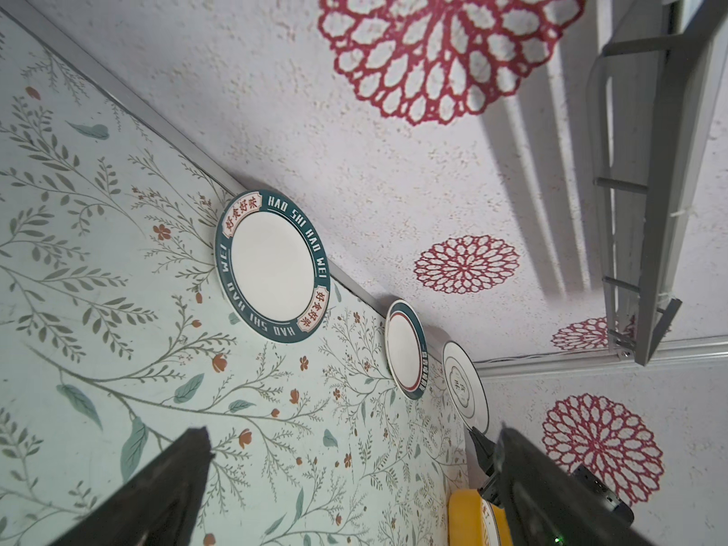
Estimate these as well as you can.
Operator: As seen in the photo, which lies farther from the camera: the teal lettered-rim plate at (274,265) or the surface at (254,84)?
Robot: the teal lettered-rim plate at (274,265)
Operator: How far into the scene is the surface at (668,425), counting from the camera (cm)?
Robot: 66.2 cm
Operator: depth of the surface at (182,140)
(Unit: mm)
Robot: 326 mm
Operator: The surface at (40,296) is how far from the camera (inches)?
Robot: 7.8 in
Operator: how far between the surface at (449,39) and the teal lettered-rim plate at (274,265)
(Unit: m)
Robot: 0.286 m
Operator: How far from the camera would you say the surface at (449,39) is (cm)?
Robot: 26.2 cm
